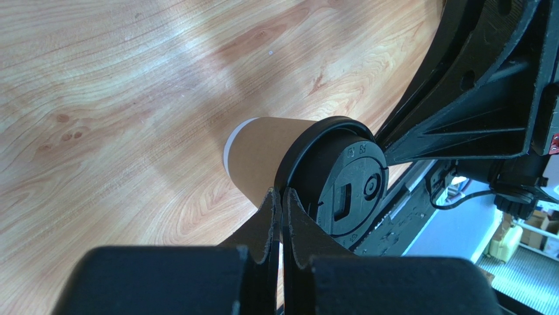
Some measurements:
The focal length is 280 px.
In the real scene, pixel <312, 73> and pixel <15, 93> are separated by 20.5 centimeters, point to point.
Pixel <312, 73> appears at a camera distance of 25.9 centimeters.
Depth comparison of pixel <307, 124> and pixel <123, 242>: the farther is pixel <123, 242>.
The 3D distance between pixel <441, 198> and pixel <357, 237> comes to 42.8 centimeters.
